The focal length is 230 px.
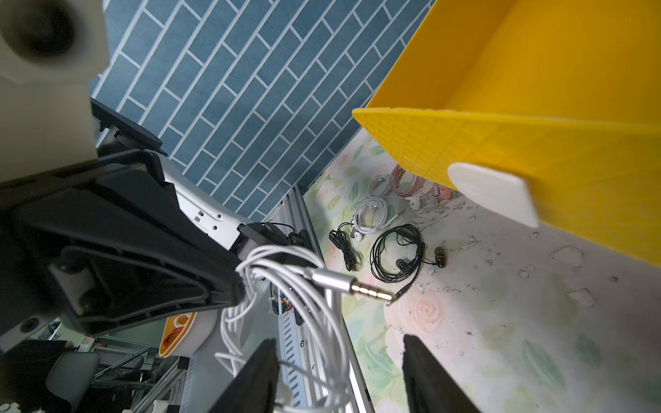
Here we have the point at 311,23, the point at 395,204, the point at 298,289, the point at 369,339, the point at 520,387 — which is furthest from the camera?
the point at 311,23

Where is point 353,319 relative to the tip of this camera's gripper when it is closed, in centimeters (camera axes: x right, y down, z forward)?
(2.8, 9.3, 24.4)

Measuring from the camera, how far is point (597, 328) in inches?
7.13

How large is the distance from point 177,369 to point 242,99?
2.214 ft

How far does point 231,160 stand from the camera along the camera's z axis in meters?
0.621

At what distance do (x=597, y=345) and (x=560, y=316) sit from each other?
25 millimetres

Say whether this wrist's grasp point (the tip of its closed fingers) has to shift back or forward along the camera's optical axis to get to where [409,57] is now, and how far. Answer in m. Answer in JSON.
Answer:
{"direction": "forward", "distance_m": 0.076}

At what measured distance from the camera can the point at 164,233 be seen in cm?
10.1

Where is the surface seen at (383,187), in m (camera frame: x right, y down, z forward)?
(0.093, -0.047, 0.435)

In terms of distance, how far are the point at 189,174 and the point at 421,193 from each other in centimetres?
57.5

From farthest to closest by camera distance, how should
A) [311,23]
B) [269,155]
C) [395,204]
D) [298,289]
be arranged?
[269,155], [311,23], [395,204], [298,289]

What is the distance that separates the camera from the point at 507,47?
0.173 metres

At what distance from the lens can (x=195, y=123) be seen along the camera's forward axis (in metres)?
0.555

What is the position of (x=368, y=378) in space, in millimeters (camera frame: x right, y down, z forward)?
(42, 188, 285)

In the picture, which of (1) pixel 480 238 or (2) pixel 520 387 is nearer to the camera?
(2) pixel 520 387

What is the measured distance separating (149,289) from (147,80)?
1.869ft

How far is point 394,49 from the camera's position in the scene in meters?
0.601

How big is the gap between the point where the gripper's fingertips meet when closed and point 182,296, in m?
0.074

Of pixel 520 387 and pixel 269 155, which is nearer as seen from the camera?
pixel 520 387

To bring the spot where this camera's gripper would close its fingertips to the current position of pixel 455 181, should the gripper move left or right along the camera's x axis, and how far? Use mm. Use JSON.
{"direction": "right", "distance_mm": 62}

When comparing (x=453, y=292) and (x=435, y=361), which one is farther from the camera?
(x=453, y=292)

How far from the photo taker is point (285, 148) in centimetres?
64.5

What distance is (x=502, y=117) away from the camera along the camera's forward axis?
7.3cm

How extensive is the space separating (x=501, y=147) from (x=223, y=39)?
604 mm

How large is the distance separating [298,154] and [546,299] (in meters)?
0.588

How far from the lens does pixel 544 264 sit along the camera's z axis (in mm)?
222

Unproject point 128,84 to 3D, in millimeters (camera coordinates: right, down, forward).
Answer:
(-431, -254, 486)
